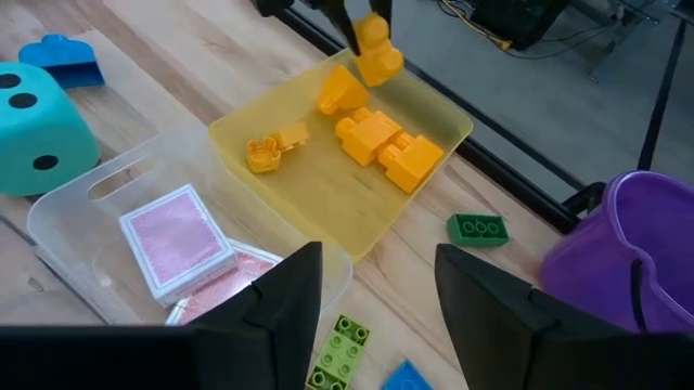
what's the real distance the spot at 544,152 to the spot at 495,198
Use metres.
1.798 metres

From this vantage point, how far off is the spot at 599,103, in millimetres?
2437 millimetres

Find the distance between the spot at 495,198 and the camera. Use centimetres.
46.0 centimetres

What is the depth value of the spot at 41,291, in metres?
0.277 metres

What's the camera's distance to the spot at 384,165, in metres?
0.426 metres

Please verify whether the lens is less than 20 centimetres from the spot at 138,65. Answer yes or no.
no

